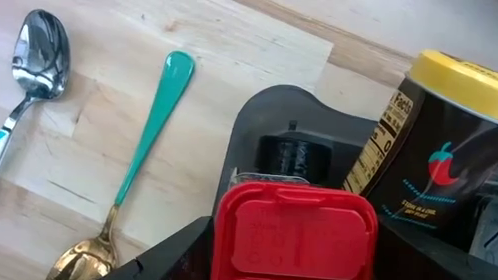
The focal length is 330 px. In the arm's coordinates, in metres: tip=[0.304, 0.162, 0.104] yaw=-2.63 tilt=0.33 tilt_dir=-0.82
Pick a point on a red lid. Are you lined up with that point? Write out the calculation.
Red lid: pixel (294, 248)
Where the gripper would land: (300, 235)
Error right in the picture ≈ -0.002 m
Error up in the picture ≈ 0.001 m
Picture right, in the arm's axes = (cos(yaw), sin(yaw)) = (cos(-2.63), sin(-2.63)) = (-0.872, -0.490)
Picture up, in the arm's axes = (-sin(yaw), cos(yaw)) = (0.490, -0.872)
Move = error right · picture right + error up · picture up = -0.002 · (-0.872, -0.490) + 0.001 · (0.490, -0.872) = (0.002, 0.000) m
New position = tip + move = (0.304, 0.162) + (0.002, 0.000) = (0.306, 0.162) m
Distance to move = √(0.002² + 0.000²) = 0.002 m
Lined up (within 0.02 m)? 0.002 < 0.02, so yes
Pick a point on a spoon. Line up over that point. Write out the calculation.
Spoon: pixel (85, 263)
Where the gripper would land: (300, 235)
Error right in the picture ≈ -0.138 m
Error up in the picture ≈ -0.040 m
Picture right, in the arm's axes = (cos(yaw), sin(yaw)) = (cos(-2.63), sin(-2.63)) = (-0.872, -0.490)
Picture up, in the arm's axes = (-sin(yaw), cos(yaw)) = (0.490, -0.872)
Move = error right · picture right + error up · picture up = -0.138 · (-0.872, -0.490) + (-0.040) · (0.490, -0.872) = (0.101, 0.103) m
New position = tip + move = (0.304, 0.162) + (0.101, 0.103) = (0.405, 0.265) m
Distance to move = √(0.101² + 0.103²) = 0.144 m
Lined up before moving (within 0.02 m)? 0.144 ≥ 0.02, so no
